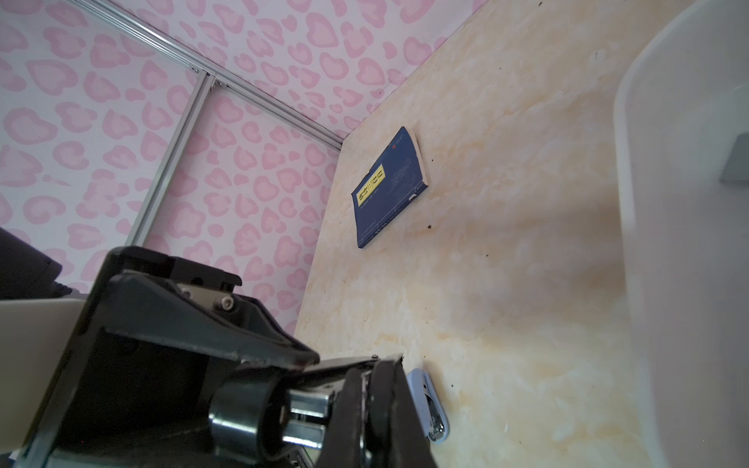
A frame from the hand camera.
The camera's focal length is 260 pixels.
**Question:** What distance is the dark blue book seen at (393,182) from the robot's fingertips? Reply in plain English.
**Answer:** Something like 38.9 cm.

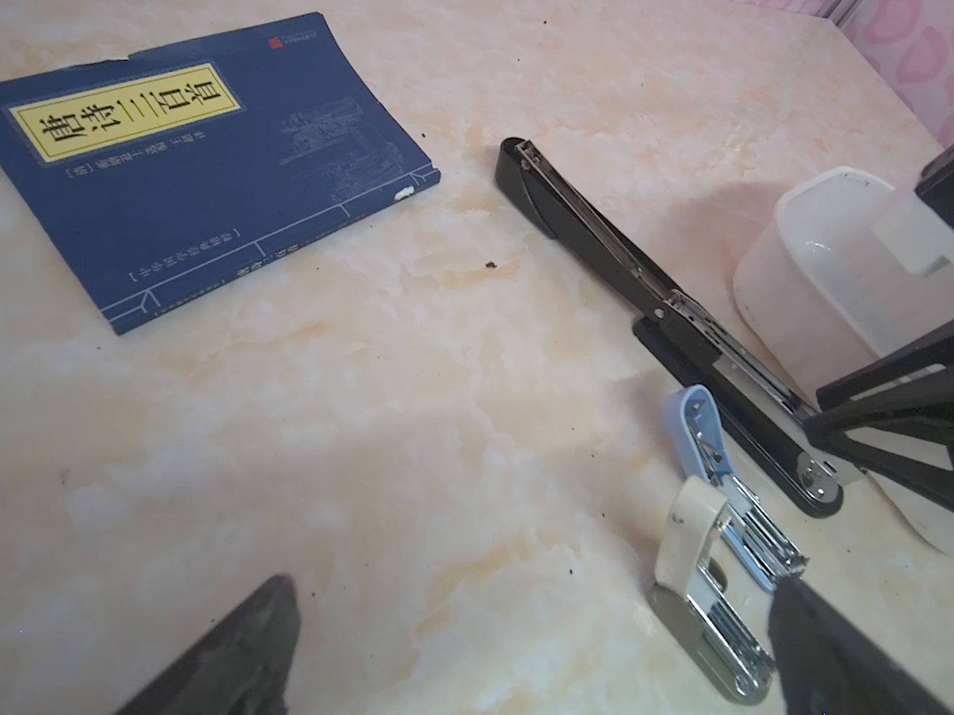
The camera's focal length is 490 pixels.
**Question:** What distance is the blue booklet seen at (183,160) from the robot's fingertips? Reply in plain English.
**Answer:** Something like 26.9 cm.

